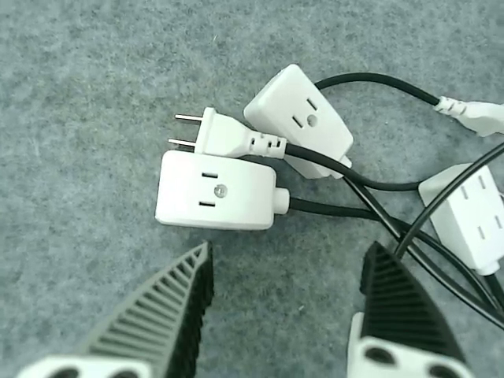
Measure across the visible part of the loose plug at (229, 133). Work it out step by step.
Physical size ~ 1.8 cm
Opposite edges: (223, 156), (234, 118)
Size in the image = sqrt((234 - 223)**2 + (156 - 118)**2) = 40 px
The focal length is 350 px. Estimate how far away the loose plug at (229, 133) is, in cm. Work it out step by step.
Distance from the camera = focal length * physical size / size in the image = 350 * 1.8 / 40 = 15.8 cm
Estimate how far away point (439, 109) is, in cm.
20.5
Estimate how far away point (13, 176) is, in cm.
14.9
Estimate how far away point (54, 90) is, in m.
0.162
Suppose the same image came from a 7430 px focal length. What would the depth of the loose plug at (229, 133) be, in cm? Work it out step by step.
Distance from the camera = focal length * physical size / size in the image = 7430 * 1.8 / 40 = 334.4 cm
